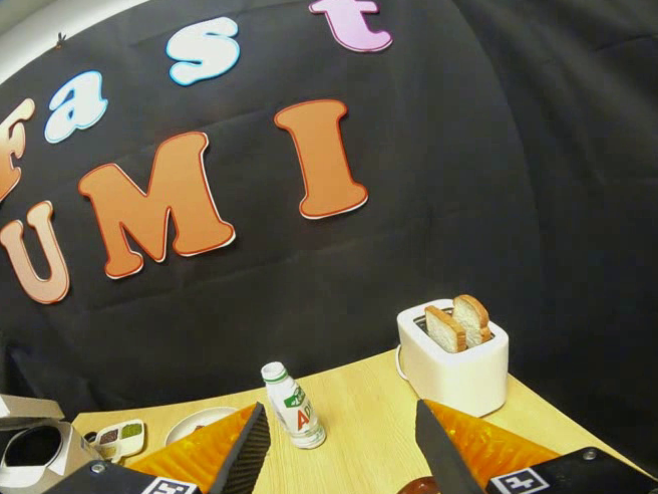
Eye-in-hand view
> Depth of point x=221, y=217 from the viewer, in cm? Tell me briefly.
Maybe 71.7 centimeters.
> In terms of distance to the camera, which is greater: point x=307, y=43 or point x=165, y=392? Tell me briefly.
Point x=165, y=392 is deeper.
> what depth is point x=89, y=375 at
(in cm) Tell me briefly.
It's roughly 75.3 centimeters from the lens.
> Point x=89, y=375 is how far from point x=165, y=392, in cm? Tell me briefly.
29.5 centimeters
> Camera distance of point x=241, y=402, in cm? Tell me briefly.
Looks like 66.9 centimeters.
